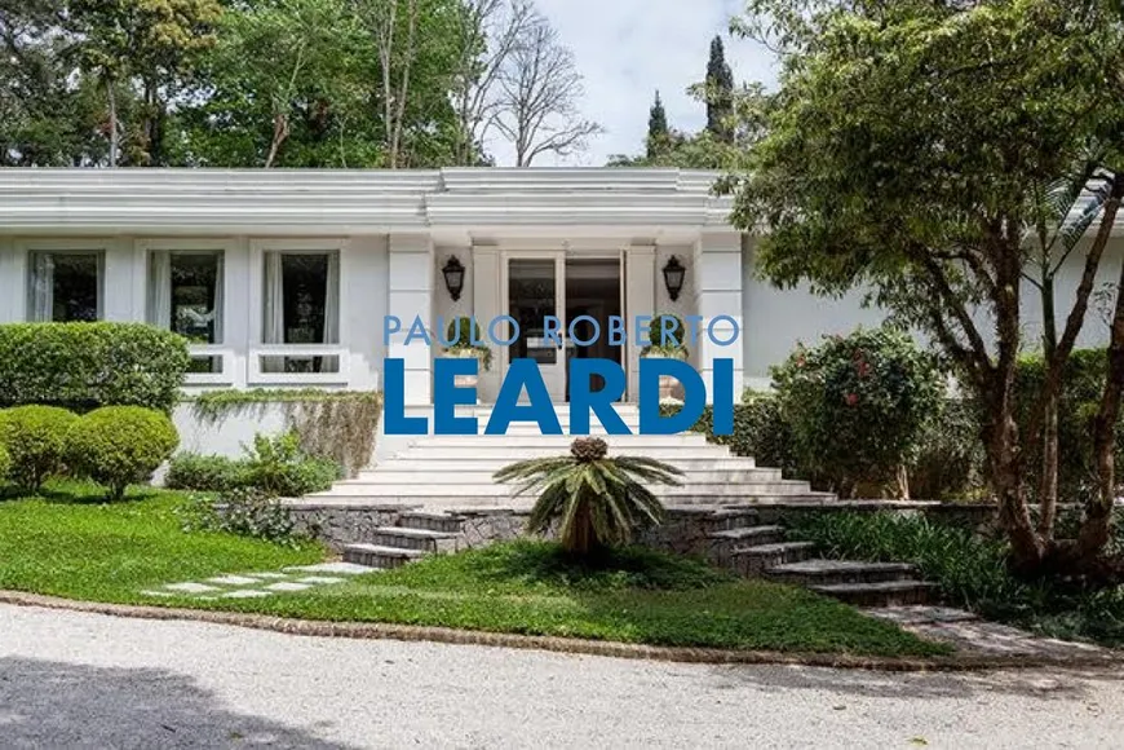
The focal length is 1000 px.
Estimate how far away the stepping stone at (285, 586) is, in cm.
803.9
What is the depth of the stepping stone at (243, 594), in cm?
755.7
